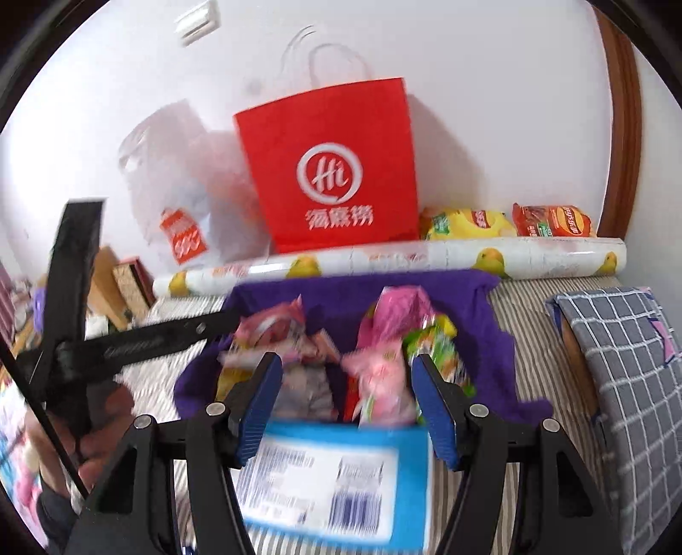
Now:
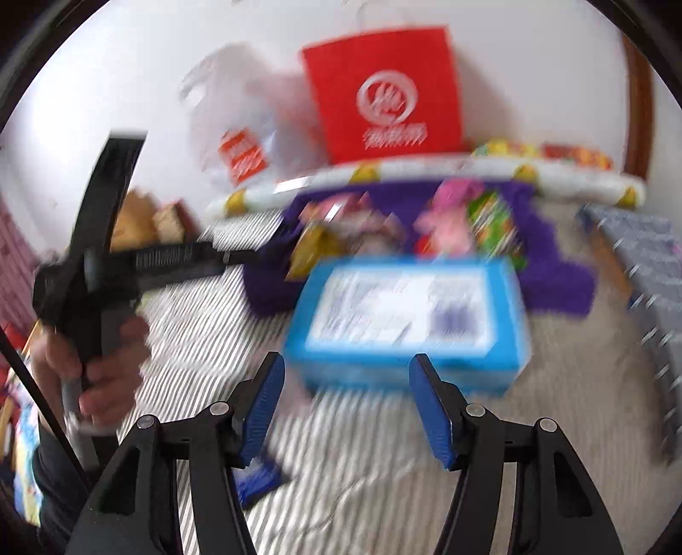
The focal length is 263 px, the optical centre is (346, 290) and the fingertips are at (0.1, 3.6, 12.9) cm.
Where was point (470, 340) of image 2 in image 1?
[369, 530]
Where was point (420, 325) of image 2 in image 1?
[323, 509]
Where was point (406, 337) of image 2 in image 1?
[307, 518]
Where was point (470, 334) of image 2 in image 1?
[369, 528]
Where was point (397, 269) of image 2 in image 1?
[310, 436]
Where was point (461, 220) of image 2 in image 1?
[396, 354]
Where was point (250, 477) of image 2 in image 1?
out of view
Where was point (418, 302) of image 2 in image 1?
[324, 482]
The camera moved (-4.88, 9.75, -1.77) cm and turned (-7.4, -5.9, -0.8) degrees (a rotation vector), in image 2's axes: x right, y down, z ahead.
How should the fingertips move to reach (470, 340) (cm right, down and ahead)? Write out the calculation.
Same point in image 1: (369, 530)
Lens distortion: too large to triangulate
Depth by eye ≈ 14.0 cm
Right of the camera ≈ 7.3 cm
Down from the camera ≈ 3.0 cm
Offset = (right, down, depth) − fingertips = (7.3, 3.0, 14.0) − (0.1, 3.6, 12.9) = (7.2, -0.6, 1.1) cm
Is that point where the fingertips would close? no
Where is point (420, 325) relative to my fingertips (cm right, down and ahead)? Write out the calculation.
Same point in image 1: (323, 509)
Lens distortion: too large to triangulate
Depth by eye ≈ 15.6 cm
Right of the camera ≈ 4.6 cm
Down from the camera ≈ 2.1 cm
Offset = (right, down, depth) − fingertips = (4.6, 2.1, 15.6) − (0.1, 3.6, 12.9) = (4.5, -1.5, 2.7) cm
Is that point where the fingertips would close? no
